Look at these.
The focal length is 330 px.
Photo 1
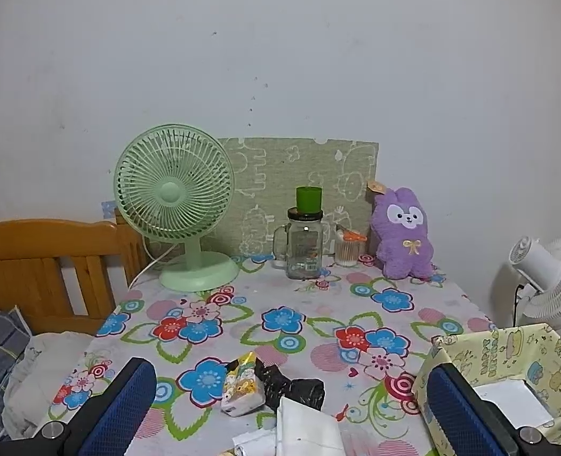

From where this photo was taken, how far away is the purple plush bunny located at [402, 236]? Roughly 68.1 centimetres from the viewpoint.
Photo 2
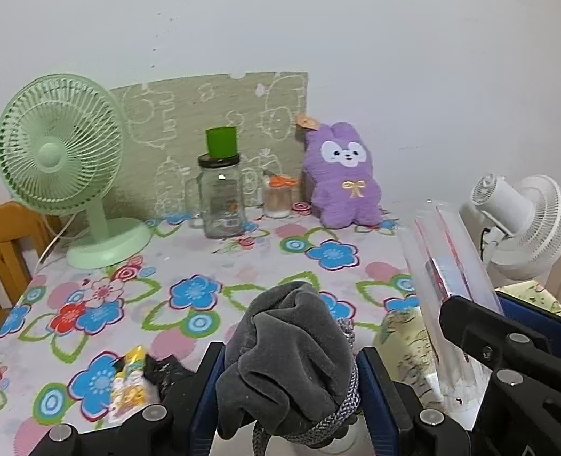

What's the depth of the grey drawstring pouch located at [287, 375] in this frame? The grey drawstring pouch located at [287, 375] sits about 8.6 centimetres away.
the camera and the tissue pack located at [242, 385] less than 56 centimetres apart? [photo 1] Yep.
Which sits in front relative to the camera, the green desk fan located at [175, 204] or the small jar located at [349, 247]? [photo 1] It's the green desk fan.
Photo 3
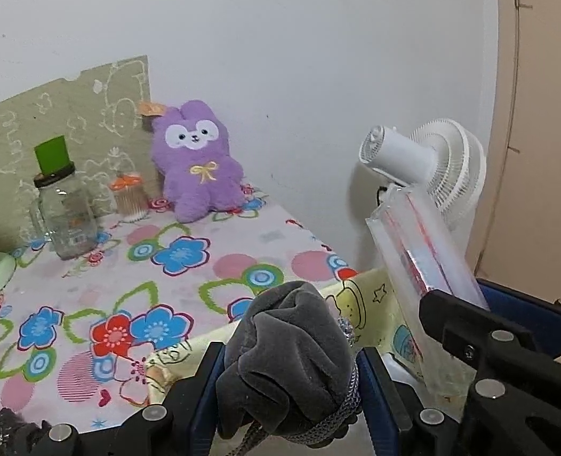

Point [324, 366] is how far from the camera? Approximately 9.0 centimetres.
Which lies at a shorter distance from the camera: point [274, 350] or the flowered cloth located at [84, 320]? Point [274, 350], I think.
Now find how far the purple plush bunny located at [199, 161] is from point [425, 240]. About 43.2 centimetres apart.
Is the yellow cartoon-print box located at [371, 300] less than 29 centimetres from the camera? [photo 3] Yep.
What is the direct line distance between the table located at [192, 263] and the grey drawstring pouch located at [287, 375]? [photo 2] I get 43.4 centimetres.
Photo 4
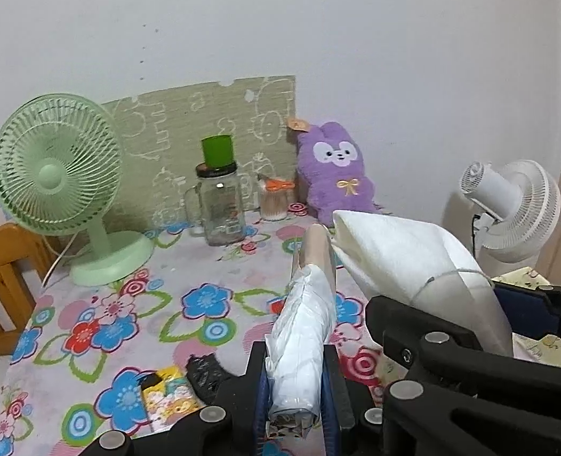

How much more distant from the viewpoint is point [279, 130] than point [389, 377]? Roughly 40.3 centimetres.
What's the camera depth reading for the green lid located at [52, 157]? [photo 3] The camera is 38.7 centimetres from the green lid located at [52, 157].
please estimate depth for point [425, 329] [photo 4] 8.9 centimetres, roughly.
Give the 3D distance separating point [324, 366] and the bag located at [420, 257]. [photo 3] Somewhere around 7.3 centimetres.
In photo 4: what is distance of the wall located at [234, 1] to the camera 52.9 centimetres from the camera.
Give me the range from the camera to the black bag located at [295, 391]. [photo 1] Maybe 32.5 centimetres.
